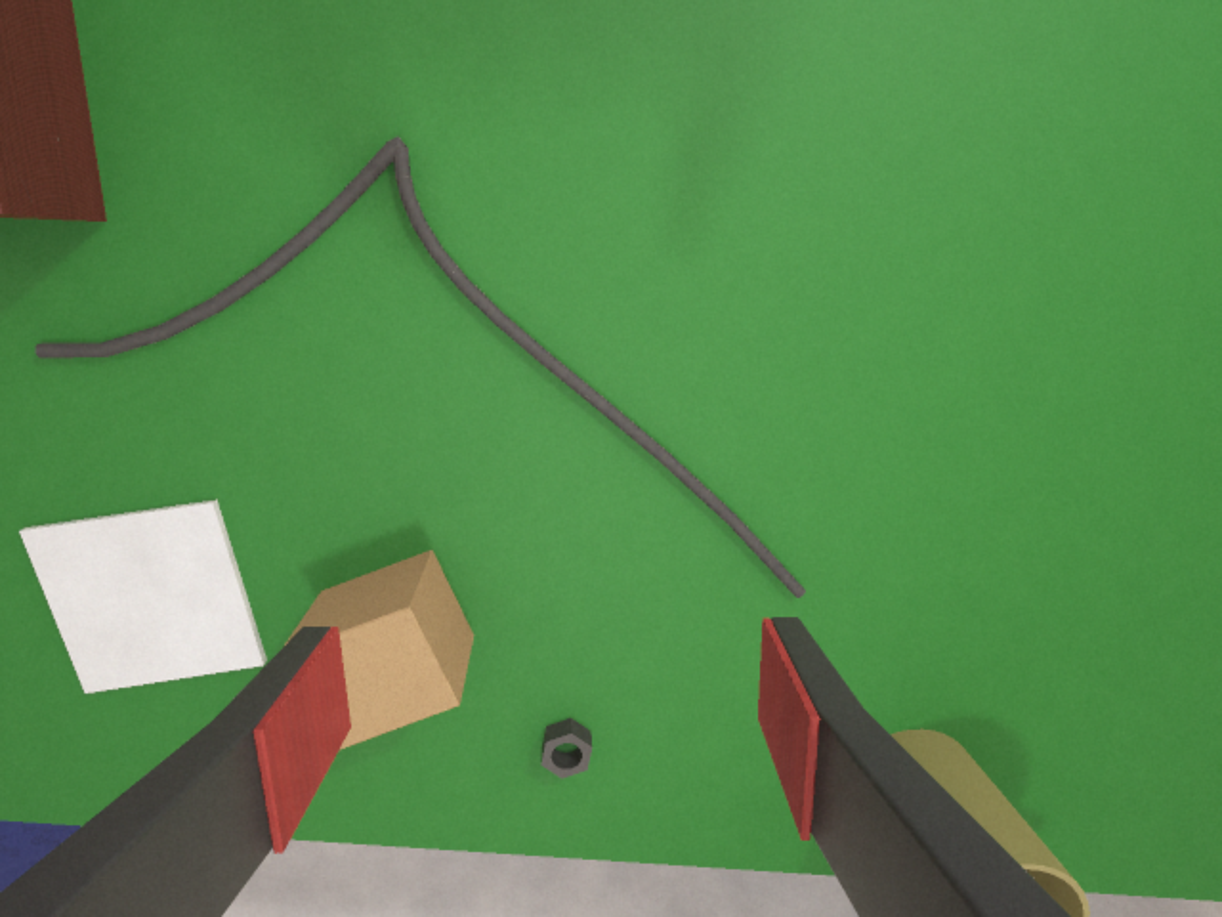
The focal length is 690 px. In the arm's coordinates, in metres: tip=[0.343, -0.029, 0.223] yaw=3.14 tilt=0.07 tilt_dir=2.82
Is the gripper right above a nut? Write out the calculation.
Nut: pixel (569, 759)
Where the gripper would land: (551, 423)
Gap right in the image ≈ 0.004 m
Gap up in the image ≈ -0.191 m
Image right, in the arm's axes = (cos(yaw), sin(yaw)) = (cos(3.14), sin(3.14)) = (-1.000, 0.002)
Image up, in the arm's axes = (-sin(yaw), cos(yaw)) = (-0.002, -1.000)
Move = gap right × image right + gap up × image up = 0.004 × (-1.000, 0.002) + (-0.191) × (-0.002, -1.000) = (-0.004, 0.191) m
Goal = tip + move = (0.343, -0.029) + (-0.004, 0.191) = (0.339, 0.162) m
Length of the move = √((-0.004)² + 0.191²) = 0.191 m
Lined up (within 0.02 m)? 0.191 ≥ 0.02, so no
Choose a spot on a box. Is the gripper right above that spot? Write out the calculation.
Box: pixel (396, 644)
Where the gripper would land: (551, 423)
Gap right in the image ≈ -0.069 m
Gap up in the image ≈ -0.081 m
Image right, in the arm's axes = (cos(yaw), sin(yaw)) = (cos(3.14), sin(3.14)) = (-1.000, 0.002)
Image up, in the arm's axes = (-sin(yaw), cos(yaw)) = (-0.002, -1.000)
Move = gap right × image right + gap up × image up = -0.069 × (-1.000, 0.002) + (-0.081) × (-0.002, -1.000) = (0.069, 0.081) m
Goal = tip + move = (0.343, -0.029) + (0.069, 0.081) = (0.412, 0.052) m
Length of the move = √(0.069² + 0.081²) = 0.106 m
Lined up (within 0.02 m)? 0.106 ≥ 0.02, so no
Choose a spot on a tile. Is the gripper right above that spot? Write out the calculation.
Tile: pixel (146, 595)
Where the gripper would land: (551, 423)
Gap right in the image ≈ -0.201 m
Gap up in the image ≈ -0.079 m
Image right, in the arm's axes = (cos(yaw), sin(yaw)) = (cos(3.14), sin(3.14)) = (-1.000, 0.002)
Image up, in the arm's axes = (-sin(yaw), cos(yaw)) = (-0.002, -1.000)
Move = gap right × image right + gap up × image up = -0.201 × (-1.000, 0.002) + (-0.079) × (-0.002, -1.000) = (0.201, 0.079) m
Goal = tip + move = (0.343, -0.029) + (0.201, 0.079) = (0.544, 0.050) m
Length of the move = √(0.201² + 0.079²) = 0.216 m
Lined up (within 0.02 m)? 0.216 ≥ 0.02, so no
